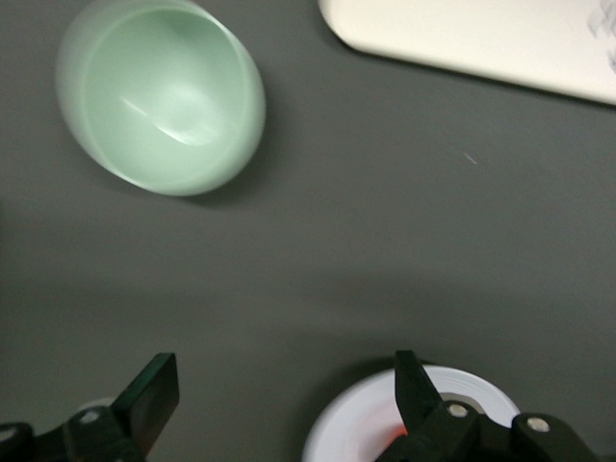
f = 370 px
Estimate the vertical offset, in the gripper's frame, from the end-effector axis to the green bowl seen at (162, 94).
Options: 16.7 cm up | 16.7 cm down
16.7 cm up
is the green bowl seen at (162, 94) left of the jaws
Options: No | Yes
Yes
